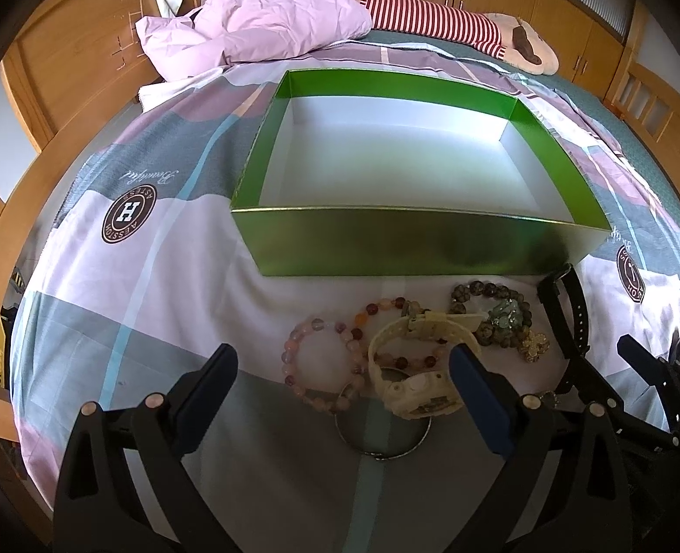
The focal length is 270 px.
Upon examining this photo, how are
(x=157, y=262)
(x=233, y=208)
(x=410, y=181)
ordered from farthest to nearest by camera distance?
(x=410, y=181), (x=157, y=262), (x=233, y=208)

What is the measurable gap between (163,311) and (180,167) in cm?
17.3

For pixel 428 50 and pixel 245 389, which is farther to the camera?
pixel 428 50

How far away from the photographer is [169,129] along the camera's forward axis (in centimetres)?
27.2

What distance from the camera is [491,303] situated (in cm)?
17.6

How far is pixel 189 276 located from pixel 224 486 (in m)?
0.154

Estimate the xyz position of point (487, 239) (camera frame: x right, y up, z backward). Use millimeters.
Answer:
(89, 22, -143)

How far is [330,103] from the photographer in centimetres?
25.0

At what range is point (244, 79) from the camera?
355 mm

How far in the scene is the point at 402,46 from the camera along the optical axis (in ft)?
1.489

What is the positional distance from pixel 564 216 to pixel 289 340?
26.5cm

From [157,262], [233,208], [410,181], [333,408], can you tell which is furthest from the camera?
[410,181]

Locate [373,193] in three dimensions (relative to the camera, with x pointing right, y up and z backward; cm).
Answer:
(2.9, 7.2, -22.2)

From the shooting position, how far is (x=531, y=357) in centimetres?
15.1

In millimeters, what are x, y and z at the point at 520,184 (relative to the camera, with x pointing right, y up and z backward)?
(202, 102, -239)

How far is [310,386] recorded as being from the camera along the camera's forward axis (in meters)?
0.152

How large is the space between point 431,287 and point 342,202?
100 mm

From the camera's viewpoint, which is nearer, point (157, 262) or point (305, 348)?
point (305, 348)

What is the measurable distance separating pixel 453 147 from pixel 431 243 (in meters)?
0.184

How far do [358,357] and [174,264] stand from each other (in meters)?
0.160

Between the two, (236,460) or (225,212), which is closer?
(236,460)

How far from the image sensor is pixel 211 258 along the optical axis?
0.623 ft

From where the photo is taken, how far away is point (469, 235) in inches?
5.56
